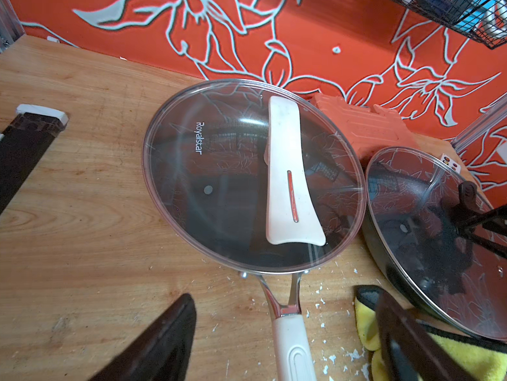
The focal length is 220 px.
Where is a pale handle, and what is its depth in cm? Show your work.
Pixel: (291, 349)
Endpoints: (275, 353), (309, 346)
Size in pixels = sqrt((309 - 275)**2 + (353 - 346)**2) = 35 px
Real size ~ 3.0 cm
Depth = focal length * real size / size in pixels = 220 * 3.0 / 35 = 18.9 cm
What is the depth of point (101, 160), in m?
0.32
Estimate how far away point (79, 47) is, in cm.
44.3
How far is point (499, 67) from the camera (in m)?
0.58
